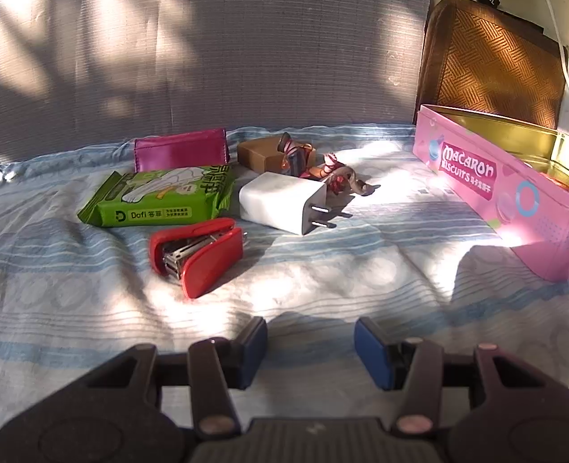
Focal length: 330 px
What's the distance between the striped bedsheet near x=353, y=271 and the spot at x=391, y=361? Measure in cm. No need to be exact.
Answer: 11 cm
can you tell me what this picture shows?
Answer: a dark gripper reaches toward a red stapler, a white plug adapter, a green snack packet and a few other small items on a rumpled blue and white cloth, with a pink macaron biscuits box off to the right.
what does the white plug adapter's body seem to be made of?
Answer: hard plastic
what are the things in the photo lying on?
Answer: a rumpled blue and white cloth
